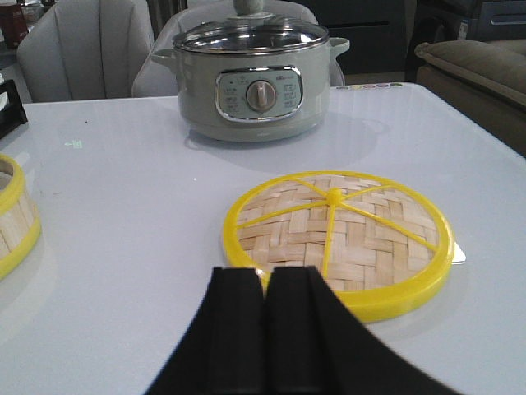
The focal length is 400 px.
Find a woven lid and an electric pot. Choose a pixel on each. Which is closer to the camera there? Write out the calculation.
Woven lid: at (375, 238), depth ~ 35.5 cm
Electric pot: at (251, 72), depth ~ 53.6 cm
Depths: 35.5 < 53.6
Closer to the camera: woven lid
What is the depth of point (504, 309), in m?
0.324
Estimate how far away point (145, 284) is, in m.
0.364
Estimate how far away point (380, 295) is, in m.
0.313
